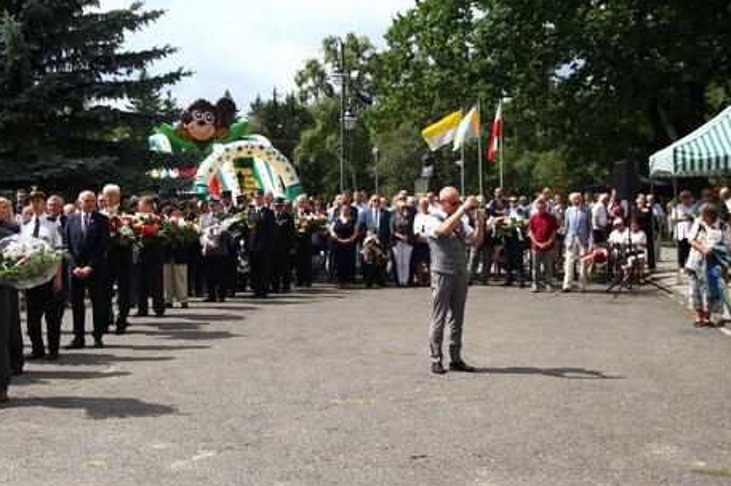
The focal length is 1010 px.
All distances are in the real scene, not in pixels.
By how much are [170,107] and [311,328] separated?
15.8 meters

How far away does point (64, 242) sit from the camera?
42.7ft

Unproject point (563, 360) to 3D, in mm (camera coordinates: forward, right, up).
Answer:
(11490, 2197, -1308)

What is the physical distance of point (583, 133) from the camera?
34232mm

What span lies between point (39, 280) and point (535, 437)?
4.70 metres

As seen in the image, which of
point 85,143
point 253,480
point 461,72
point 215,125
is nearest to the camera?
point 253,480

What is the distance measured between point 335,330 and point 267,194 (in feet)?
27.0

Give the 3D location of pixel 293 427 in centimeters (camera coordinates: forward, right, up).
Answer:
(781, -56, -143)

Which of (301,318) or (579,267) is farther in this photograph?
(579,267)

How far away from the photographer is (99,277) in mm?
13052

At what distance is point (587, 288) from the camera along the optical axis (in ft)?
73.1

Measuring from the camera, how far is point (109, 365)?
11448mm

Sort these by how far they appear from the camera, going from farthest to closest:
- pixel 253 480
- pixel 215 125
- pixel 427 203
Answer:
pixel 215 125 > pixel 427 203 > pixel 253 480

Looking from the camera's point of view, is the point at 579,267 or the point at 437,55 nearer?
the point at 579,267

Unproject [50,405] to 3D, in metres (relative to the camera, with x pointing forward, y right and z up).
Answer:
(8.91, -2.83, -1.46)

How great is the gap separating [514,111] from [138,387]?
25.9m

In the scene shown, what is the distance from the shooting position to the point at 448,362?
37.4 feet

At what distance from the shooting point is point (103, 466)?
6657 mm

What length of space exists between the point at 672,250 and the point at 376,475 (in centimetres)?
3558

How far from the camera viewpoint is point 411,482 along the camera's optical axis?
246 inches

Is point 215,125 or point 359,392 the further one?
point 215,125

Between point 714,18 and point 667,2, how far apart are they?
1.62 meters

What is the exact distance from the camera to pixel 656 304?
60.3 feet
